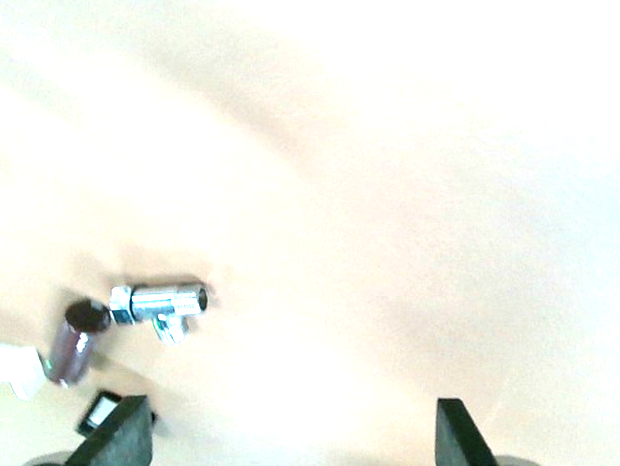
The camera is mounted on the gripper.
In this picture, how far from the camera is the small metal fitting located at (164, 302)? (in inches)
12.1
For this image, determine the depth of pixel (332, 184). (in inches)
10.7
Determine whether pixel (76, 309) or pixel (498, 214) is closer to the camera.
pixel (498, 214)
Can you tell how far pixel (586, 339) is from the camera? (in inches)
11.8
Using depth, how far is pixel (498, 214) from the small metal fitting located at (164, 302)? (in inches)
8.2
